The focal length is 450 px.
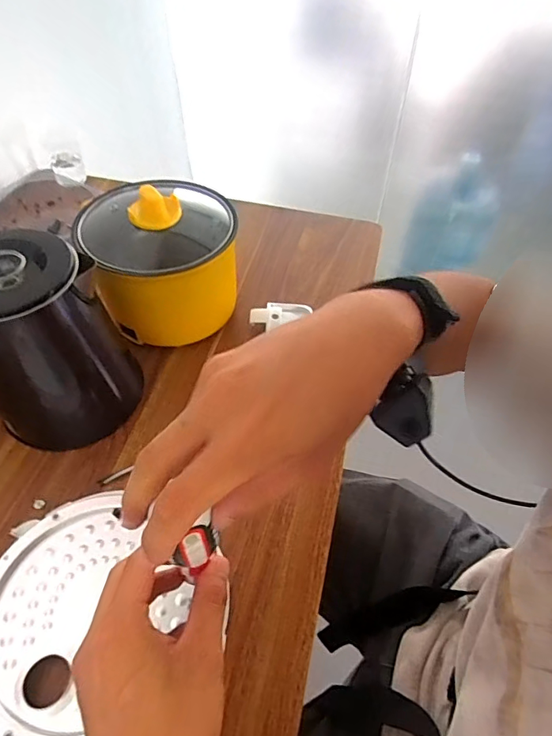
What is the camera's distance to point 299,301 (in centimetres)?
62.7

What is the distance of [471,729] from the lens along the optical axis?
0.309 meters

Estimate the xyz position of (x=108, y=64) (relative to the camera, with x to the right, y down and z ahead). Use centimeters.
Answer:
(-41.4, -75.0, 117.4)

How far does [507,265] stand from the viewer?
1.475 m

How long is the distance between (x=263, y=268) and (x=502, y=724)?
1.865 feet

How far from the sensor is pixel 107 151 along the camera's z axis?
135.1 cm

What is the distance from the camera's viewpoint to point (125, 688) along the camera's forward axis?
0.207 metres

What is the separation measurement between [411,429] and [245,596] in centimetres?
23.6

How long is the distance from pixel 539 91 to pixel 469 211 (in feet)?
1.161

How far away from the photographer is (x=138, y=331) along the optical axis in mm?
542

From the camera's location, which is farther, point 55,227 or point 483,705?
point 55,227

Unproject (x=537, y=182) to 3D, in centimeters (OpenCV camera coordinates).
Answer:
(74.0, -52.2, 126.3)

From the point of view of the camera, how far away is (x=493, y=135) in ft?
3.911

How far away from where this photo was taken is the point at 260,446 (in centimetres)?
18.9

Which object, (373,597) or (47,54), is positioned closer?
(373,597)

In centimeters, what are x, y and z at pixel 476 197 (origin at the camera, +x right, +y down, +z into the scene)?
(60.0, -50.7, 134.7)

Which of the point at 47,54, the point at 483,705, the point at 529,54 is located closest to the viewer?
the point at 483,705

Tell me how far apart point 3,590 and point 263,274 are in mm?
476

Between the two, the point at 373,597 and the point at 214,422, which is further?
the point at 373,597

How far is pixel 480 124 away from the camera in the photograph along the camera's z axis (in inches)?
45.98

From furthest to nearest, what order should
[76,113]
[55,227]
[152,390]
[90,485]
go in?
[76,113]
[55,227]
[152,390]
[90,485]

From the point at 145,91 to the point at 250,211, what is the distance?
0.794 m
